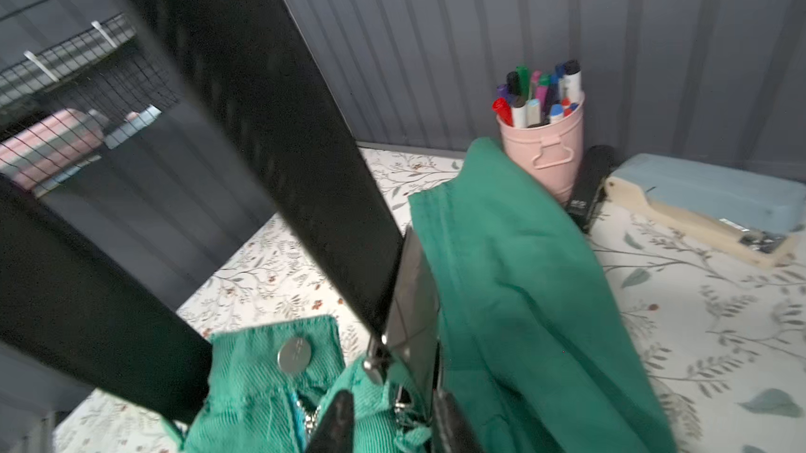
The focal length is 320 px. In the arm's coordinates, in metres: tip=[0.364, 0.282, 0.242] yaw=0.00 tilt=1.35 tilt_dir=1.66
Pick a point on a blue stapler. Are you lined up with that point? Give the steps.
Blue stapler: pixel (736, 209)
Going straight down, the gripper lands at: (398, 407)
Offset right in the picture ~ 0.250 m
Offset up in the picture ~ 0.181 m
Picture right, in the arm's axes = (cos(yaw), sin(yaw)) = (cos(0.00), sin(0.00)) = (1.000, 0.000)
Picture up, in the arm's axes = (-sin(yaw), cos(yaw)) = (0.000, 1.000)
Move = offset right * picture right + offset up * picture up = 0.250 * (1.000, 0.000) + 0.181 * (0.000, 1.000) = (0.250, 0.181) m
Goal = tip + move = (0.364, 0.282) + (0.250, 0.181) = (0.614, 0.463) m
Length of the move = sqrt(0.250**2 + 0.181**2) = 0.309 m
Lined up (within 0.02 m)? 0.309 >= 0.02, so no
